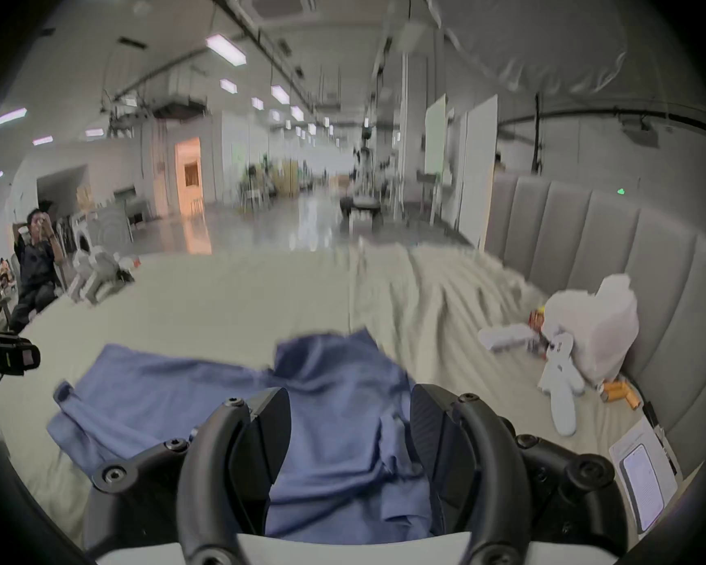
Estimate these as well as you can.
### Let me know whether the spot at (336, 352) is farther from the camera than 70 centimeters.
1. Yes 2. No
2.

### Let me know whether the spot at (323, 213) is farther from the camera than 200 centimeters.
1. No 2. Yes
2.

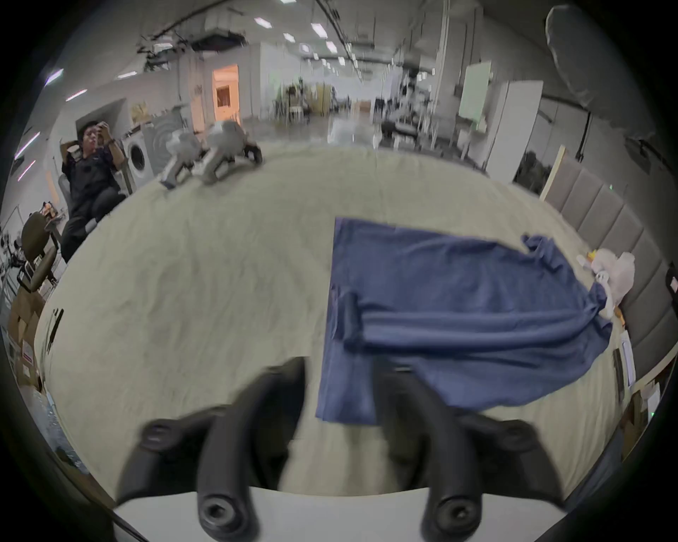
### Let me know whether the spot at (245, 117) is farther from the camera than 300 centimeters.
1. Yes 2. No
1.

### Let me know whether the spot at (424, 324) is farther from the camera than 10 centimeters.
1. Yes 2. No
1.

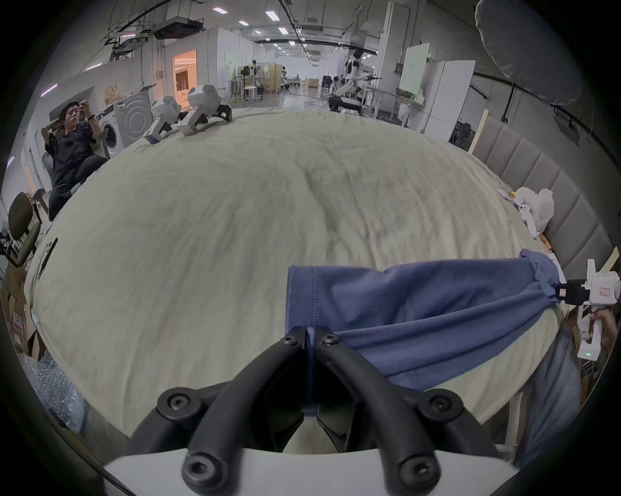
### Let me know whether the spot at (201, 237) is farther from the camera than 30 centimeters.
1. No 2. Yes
1.

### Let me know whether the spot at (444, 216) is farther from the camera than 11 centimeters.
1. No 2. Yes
2.

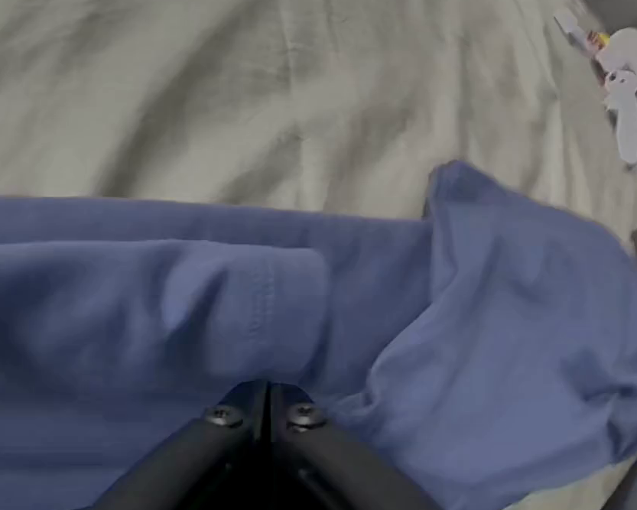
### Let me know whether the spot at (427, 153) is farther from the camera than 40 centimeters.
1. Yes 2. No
2.

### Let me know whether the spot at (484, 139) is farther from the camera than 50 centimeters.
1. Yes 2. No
2.

